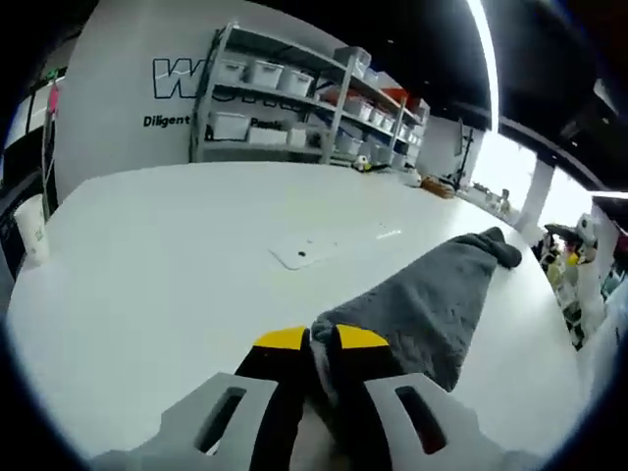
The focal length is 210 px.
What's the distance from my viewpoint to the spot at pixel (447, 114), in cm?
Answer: The depth is 427cm.
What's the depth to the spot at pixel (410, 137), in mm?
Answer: About 3587mm from the camera.
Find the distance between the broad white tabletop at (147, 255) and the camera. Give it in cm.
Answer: It's roughly 19cm from the lens.
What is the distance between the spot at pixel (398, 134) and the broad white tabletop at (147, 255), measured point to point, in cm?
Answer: Straight line: 409cm.
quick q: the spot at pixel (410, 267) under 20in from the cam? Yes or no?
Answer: yes
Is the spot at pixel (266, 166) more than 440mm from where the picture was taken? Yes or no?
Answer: yes
